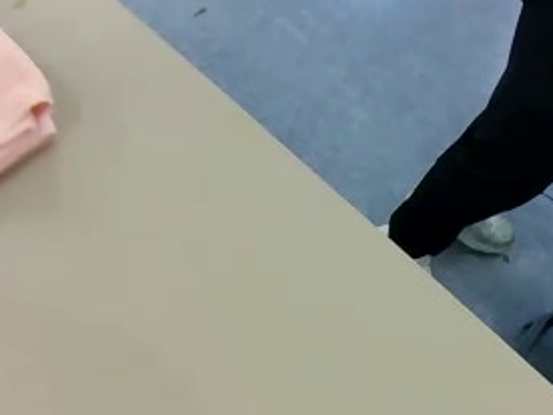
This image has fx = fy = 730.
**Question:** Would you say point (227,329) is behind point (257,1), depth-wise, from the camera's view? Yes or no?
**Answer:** no

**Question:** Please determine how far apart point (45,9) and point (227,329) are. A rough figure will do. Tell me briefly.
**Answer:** 0.5 m or so.

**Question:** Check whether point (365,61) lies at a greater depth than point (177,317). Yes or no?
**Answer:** yes

